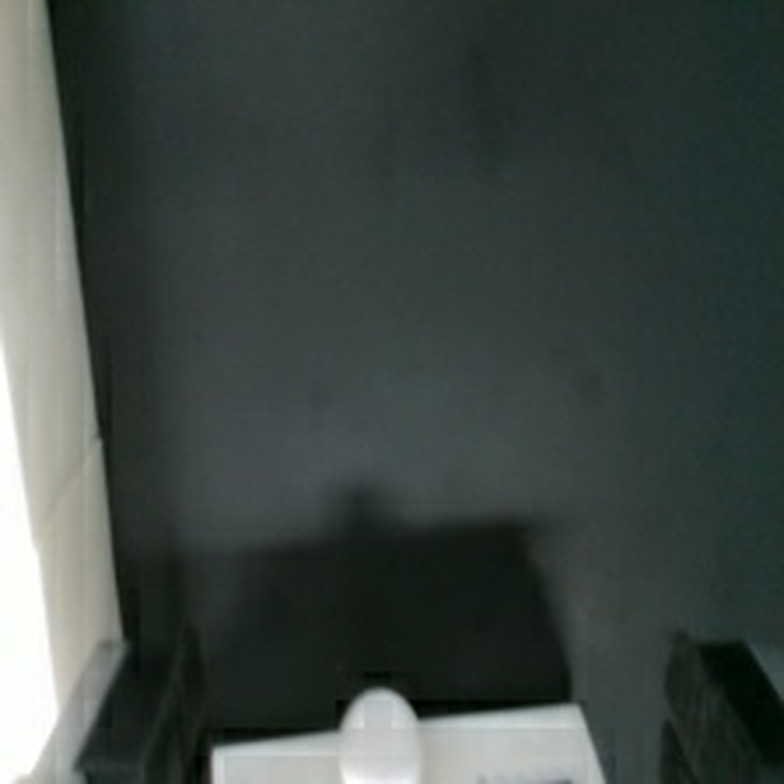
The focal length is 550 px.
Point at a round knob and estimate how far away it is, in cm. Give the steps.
Position in the image: (379, 733)
Endpoints: (341, 736), (418, 736)
Span in the image = 418 − 341 = 77 px
Real span ≈ 1.8 cm
Depth = focal length × real span ÷ span in the image = 550 × 1.8 ÷ 77 = 12.9 cm
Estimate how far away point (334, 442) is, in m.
0.136
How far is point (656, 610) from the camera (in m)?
0.153
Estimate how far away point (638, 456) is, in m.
0.143
